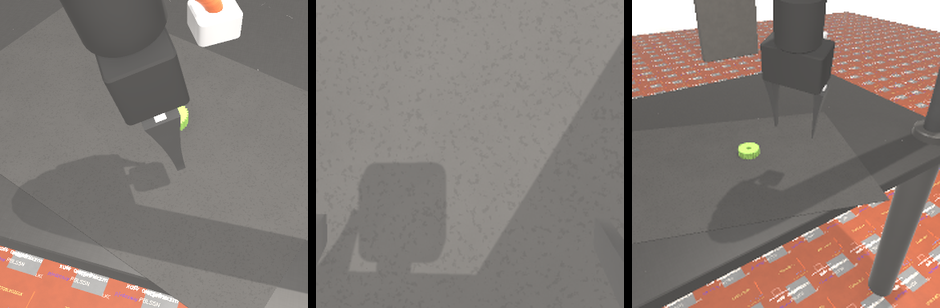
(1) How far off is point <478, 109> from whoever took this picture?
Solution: 24.4 centimeters
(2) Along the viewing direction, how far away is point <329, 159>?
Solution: 25.3 centimeters
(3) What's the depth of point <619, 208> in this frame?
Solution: 24.4 centimeters
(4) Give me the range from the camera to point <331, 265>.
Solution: 25.8 centimeters
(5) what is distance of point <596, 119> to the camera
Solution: 24.0 centimeters
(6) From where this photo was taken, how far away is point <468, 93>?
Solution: 24.4 centimeters
